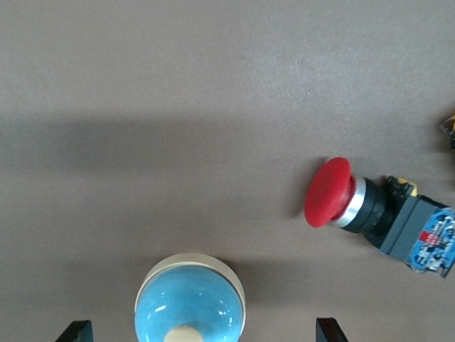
Which way, right or left, would I slide the gripper in a photo edit to move it away from the red pushbutton at pixel (383, 217)?
=> Left.
Sweeping the red pushbutton at pixel (383, 217) away from the blue bell at pixel (189, 313) means moving it which way in the image, left or right?
=> Right.
